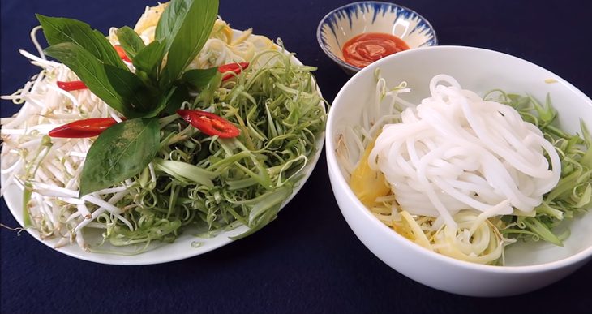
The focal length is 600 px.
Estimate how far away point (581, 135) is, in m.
0.386
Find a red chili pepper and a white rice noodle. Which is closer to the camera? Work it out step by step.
Red chili pepper: pixel (83, 128), depth ~ 41.0 cm
White rice noodle: pixel (465, 156), depth ~ 35.5 cm
Depths: 35.5 < 41.0
Closer to the camera: white rice noodle
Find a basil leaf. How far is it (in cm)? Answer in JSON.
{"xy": [89, 74], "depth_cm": 37.8}
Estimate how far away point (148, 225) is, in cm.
40.4
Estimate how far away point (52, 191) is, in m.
0.413
